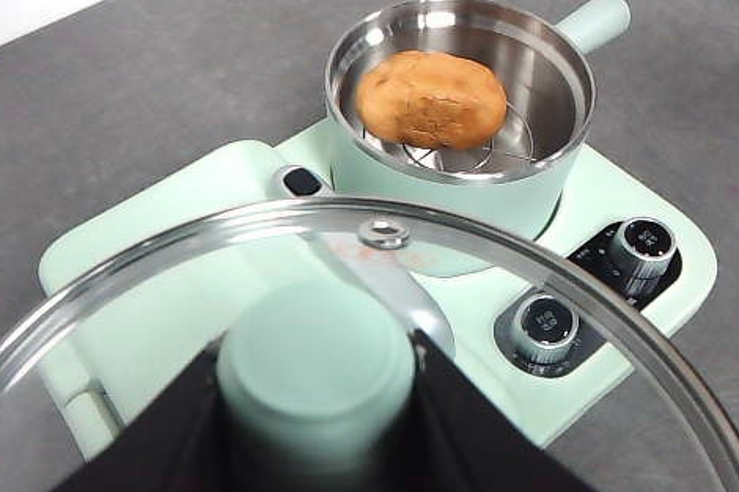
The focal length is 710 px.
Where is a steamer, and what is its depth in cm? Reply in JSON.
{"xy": [463, 107], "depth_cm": 42.7}
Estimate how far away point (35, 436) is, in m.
0.155
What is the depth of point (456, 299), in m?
0.430
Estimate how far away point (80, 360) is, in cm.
16.8
